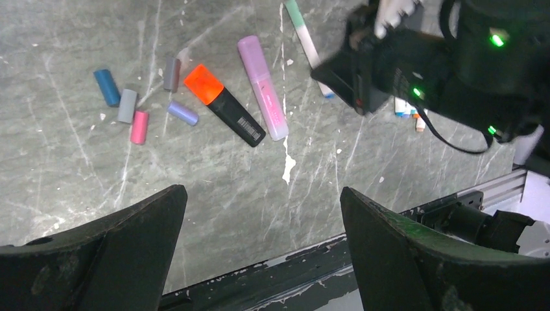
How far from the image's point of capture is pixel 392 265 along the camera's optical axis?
84 mm

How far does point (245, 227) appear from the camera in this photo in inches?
13.95

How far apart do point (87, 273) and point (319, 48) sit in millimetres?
334

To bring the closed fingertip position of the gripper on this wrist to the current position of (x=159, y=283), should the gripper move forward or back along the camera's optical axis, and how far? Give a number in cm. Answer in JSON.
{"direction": "back", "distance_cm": 3.3}

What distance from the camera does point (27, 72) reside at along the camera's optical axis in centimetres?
22.7

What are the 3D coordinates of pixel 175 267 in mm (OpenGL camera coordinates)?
(-115, -129, -324)

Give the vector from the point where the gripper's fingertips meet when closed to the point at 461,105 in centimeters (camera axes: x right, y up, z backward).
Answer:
(14.3, 5.6, -5.4)

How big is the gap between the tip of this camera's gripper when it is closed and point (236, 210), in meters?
0.203

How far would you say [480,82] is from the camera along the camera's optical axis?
0.166 m

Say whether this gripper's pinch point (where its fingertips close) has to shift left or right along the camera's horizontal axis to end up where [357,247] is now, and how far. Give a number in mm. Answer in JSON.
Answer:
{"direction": "right", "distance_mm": 41}

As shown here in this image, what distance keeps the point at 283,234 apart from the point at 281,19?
0.887 feet

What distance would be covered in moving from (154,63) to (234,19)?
0.094 metres

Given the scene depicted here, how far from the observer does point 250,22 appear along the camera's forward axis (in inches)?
11.76

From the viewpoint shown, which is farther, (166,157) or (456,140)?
(456,140)

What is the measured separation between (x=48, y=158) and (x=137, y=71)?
0.360 ft

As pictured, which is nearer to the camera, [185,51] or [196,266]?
[185,51]

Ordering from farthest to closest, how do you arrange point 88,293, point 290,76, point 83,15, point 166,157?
point 290,76, point 166,157, point 83,15, point 88,293

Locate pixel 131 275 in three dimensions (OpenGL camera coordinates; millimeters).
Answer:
(-48, -40, -94)

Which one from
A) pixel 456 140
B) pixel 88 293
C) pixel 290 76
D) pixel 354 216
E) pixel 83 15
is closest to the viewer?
pixel 88 293

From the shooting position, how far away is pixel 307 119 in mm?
360

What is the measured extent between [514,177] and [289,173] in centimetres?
62.2

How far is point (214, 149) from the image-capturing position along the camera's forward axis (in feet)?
1.025

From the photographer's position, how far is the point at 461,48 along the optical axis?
0.525ft

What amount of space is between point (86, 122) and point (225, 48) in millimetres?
151

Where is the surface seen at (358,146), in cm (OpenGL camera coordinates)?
(12.4, 1.6, -41.0)

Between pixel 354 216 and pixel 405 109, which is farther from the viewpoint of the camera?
pixel 405 109

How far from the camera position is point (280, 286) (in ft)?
1.308
